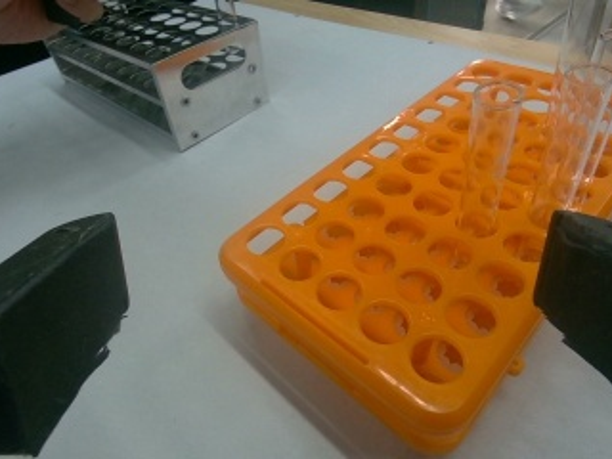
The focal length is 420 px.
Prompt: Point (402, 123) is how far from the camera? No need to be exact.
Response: 25 centimeters.

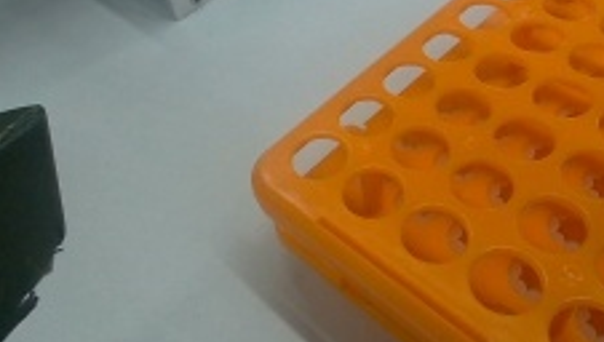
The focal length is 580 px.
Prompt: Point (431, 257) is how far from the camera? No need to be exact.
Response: 16 centimeters.

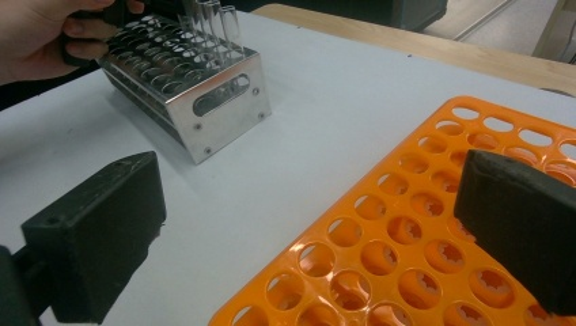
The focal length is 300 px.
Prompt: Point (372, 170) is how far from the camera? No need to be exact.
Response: 19 centimeters.

